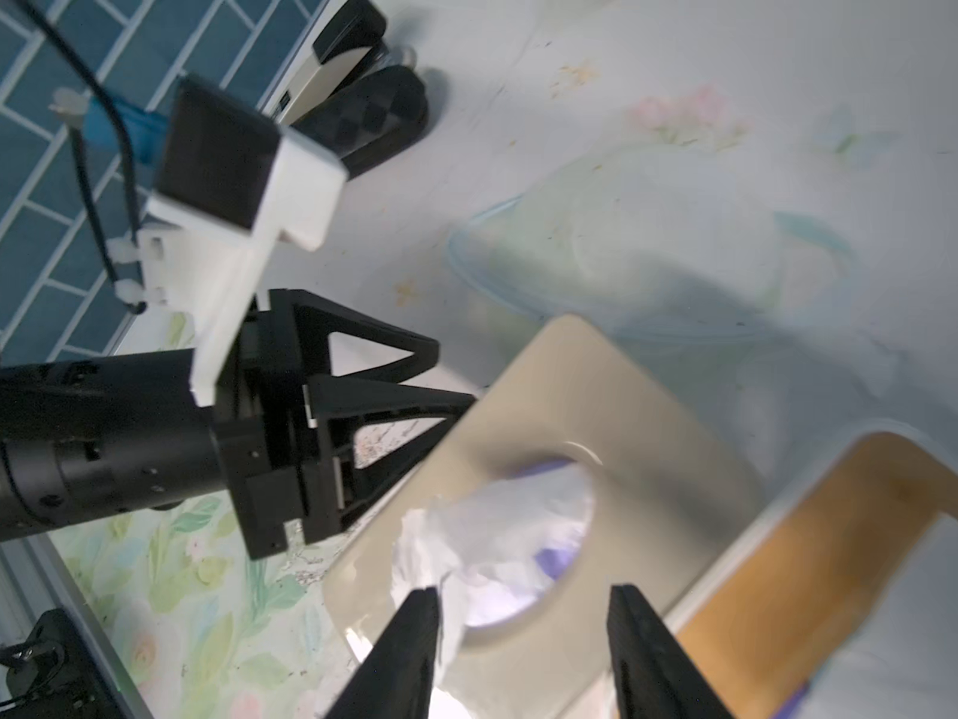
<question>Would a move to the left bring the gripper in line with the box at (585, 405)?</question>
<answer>no</answer>
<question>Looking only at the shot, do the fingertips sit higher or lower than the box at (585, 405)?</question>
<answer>lower</answer>
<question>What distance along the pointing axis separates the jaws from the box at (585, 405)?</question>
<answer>roughly 8.3 cm</answer>
